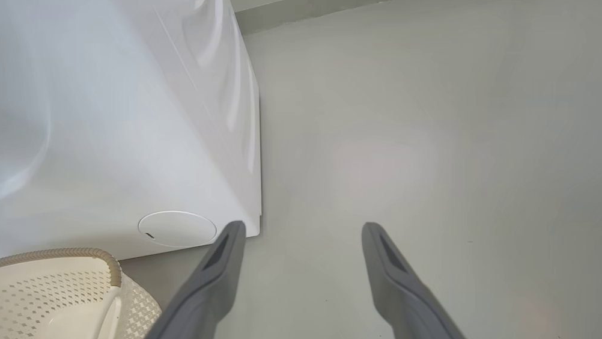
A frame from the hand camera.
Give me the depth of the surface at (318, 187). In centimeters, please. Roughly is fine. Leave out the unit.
49
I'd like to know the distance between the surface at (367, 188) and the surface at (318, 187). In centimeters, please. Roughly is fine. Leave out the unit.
8
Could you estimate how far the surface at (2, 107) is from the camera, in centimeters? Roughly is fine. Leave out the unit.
26
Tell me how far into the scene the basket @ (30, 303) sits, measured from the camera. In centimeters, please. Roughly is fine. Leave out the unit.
41
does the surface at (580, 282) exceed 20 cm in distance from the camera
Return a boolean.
True
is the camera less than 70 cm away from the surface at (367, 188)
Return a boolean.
True
